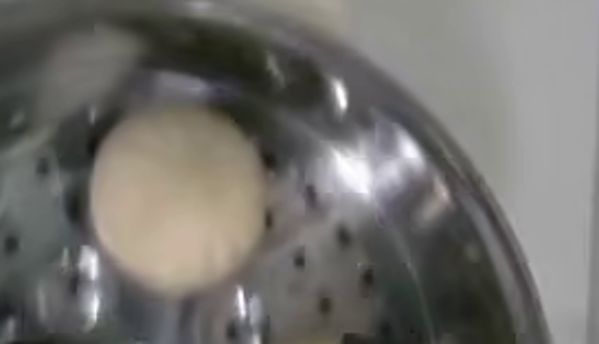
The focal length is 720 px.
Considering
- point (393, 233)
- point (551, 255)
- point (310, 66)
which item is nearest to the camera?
point (310, 66)

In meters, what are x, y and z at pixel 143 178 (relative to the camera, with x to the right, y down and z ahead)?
(-0.063, 0.003, 0.281)

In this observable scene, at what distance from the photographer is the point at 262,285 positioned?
316 millimetres

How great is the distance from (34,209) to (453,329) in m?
0.18

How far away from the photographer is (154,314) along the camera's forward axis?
0.985 feet

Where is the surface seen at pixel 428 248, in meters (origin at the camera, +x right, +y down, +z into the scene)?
(0.050, 0.031, 0.300)

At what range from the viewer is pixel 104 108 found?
310 millimetres

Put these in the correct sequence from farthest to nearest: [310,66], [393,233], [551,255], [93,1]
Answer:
[551,255] > [393,233] > [310,66] > [93,1]

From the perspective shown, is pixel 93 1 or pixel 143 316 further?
pixel 143 316

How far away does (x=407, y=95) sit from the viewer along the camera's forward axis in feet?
0.92

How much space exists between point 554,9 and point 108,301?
437mm

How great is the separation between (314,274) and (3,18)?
0.17 metres

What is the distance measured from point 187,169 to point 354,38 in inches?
10.84

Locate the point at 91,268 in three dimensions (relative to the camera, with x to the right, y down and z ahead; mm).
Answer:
(-88, 41, 294)

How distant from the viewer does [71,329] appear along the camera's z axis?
11.32 inches

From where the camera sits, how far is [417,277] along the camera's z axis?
30.9 centimetres

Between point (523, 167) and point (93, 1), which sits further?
point (523, 167)

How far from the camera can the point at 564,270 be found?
1.788 ft

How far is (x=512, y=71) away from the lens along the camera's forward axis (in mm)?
565

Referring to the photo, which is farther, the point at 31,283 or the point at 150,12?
the point at 31,283

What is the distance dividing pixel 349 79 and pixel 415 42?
0.28m

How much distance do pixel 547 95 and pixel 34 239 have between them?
41.3cm

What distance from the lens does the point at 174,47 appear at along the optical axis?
0.29m
